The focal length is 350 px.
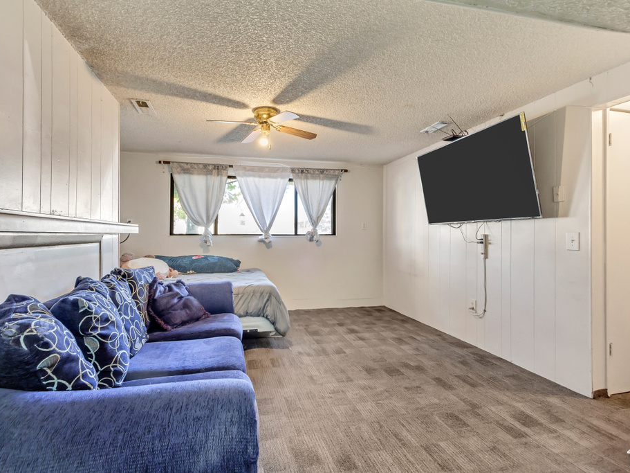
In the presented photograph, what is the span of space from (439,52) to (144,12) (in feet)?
5.46

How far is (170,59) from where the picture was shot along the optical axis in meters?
2.18

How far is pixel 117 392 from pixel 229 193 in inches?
170

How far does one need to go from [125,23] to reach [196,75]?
63 cm

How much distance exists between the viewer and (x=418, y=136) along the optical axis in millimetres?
3991

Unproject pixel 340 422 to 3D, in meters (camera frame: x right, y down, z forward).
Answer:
(0.15, 1.10, 2.07)

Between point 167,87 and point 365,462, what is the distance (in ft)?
9.07

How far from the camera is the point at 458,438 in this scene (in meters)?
1.93

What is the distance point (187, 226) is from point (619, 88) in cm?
468

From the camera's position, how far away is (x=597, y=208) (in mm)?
2531

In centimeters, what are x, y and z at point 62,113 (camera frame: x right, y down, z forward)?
(-139, -68, 187)

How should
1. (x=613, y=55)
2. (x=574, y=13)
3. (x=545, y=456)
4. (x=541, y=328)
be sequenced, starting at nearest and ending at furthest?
1. (x=574, y=13)
2. (x=545, y=456)
3. (x=613, y=55)
4. (x=541, y=328)

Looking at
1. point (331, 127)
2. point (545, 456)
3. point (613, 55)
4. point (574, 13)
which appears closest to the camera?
point (574, 13)

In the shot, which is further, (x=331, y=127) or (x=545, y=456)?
(x=331, y=127)

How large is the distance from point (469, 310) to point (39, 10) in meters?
4.02

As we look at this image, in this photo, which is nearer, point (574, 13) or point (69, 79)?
point (574, 13)

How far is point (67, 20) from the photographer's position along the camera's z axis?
5.78ft

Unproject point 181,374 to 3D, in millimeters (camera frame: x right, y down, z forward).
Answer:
(-630, 648, 1622)

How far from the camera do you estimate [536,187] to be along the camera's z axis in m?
2.74

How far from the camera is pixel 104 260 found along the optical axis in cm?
259

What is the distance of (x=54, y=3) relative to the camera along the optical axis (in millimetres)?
1624

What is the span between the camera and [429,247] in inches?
175

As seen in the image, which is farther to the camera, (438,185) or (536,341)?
(438,185)
